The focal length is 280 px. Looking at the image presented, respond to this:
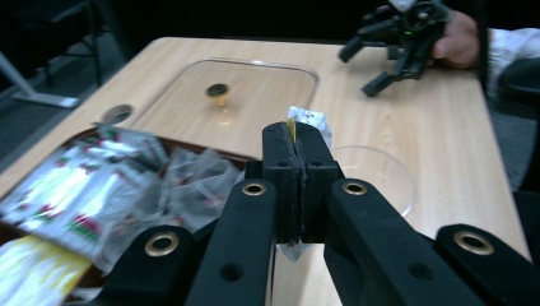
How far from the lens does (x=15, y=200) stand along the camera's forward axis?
0.866 ft

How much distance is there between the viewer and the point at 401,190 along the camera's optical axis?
292 mm

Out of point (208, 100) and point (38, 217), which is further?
point (208, 100)

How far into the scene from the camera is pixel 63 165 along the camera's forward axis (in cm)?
28.7

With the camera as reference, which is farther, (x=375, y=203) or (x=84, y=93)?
(x=84, y=93)

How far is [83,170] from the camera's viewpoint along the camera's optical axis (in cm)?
27.9

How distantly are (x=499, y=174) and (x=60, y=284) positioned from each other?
0.432 m

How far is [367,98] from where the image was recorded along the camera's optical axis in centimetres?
39.7

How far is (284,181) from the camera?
0.286 feet

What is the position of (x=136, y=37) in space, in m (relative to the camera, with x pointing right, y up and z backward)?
(-0.646, 0.561, -1.332)

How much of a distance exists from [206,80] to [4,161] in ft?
5.349

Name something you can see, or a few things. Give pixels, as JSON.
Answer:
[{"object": "silver sachet", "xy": [308, 121]}]

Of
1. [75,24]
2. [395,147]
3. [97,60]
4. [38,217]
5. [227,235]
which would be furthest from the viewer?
[75,24]

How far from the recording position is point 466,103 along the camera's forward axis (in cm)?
36.8

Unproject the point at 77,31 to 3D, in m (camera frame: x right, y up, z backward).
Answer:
(-1.516, 0.958, -2.150)

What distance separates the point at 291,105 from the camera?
0.405 metres

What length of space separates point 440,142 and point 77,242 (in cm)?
38.8

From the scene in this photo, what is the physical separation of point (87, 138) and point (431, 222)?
370 mm
